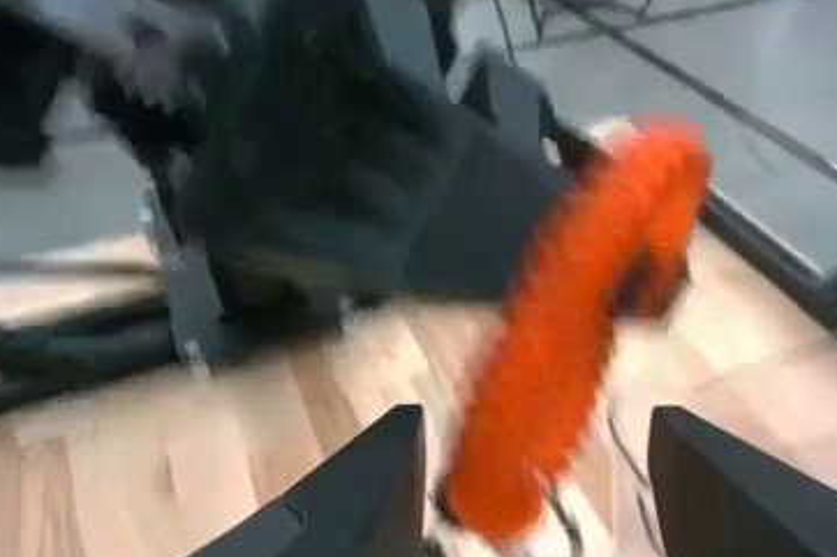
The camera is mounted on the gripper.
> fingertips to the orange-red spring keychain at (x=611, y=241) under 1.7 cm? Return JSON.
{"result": false}
